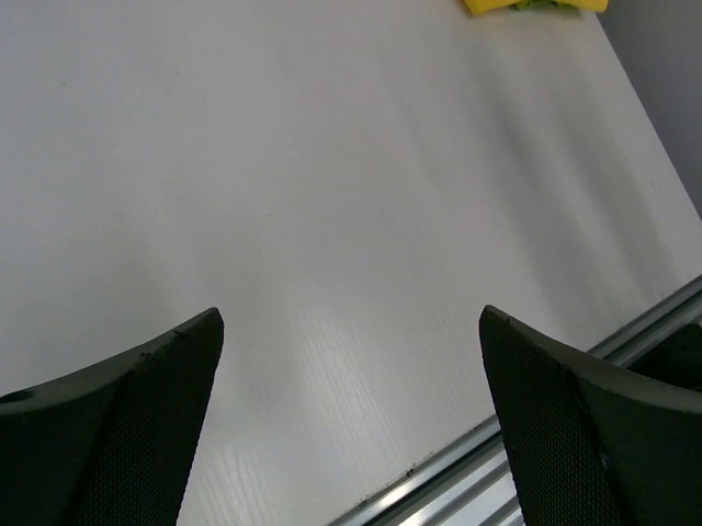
- camera to point (668, 145) distance pls
Roughly is fine.
- 0.65m.
- Depth-wise, point (177, 339) or point (257, 156): which comes first?
- Point (177, 339).
- Find the real distance, not the image one, between point (93, 161) and point (177, 339). Roughly is fine.
- 0.26m.
